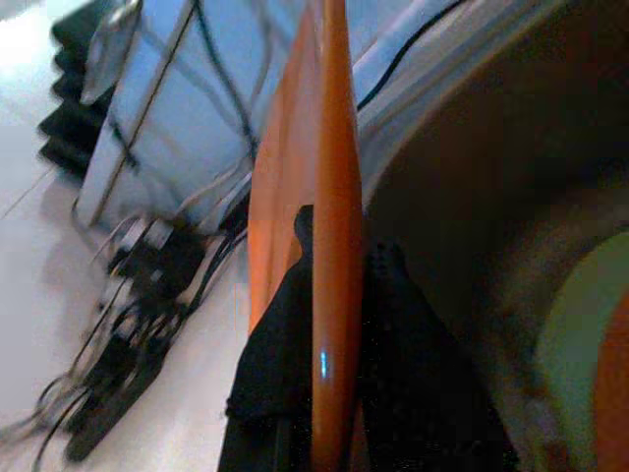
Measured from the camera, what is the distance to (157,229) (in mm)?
673

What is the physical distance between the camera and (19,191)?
77.6 centimetres

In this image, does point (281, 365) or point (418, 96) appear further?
point (418, 96)

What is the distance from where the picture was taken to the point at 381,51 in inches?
15.31

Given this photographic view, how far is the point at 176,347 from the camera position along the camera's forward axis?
1.723ft

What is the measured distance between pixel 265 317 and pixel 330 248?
0.02 meters

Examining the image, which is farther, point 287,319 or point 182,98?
point 182,98

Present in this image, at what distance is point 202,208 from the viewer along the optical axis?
0.66 meters

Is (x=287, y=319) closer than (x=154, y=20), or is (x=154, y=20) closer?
(x=287, y=319)

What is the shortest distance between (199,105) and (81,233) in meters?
0.49

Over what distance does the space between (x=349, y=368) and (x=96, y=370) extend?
0.56m

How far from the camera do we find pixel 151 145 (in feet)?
1.89

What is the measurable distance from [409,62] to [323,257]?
35.7 cm

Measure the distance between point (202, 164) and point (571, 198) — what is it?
1.508ft

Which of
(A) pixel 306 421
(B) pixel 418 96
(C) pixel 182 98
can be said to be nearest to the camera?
(A) pixel 306 421

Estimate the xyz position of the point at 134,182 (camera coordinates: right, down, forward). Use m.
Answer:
(-0.307, -0.084, 0.666)

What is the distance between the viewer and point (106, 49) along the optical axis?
16.29 inches

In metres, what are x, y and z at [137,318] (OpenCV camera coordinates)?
(-0.302, 0.146, 0.667)

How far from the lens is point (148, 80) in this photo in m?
0.47

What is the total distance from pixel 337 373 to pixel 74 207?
2.888ft

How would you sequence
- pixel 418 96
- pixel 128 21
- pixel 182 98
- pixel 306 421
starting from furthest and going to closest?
pixel 182 98 → pixel 128 21 → pixel 418 96 → pixel 306 421

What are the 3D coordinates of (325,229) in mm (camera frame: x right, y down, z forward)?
(2, 0, 66)

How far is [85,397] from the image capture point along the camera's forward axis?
0.57 meters
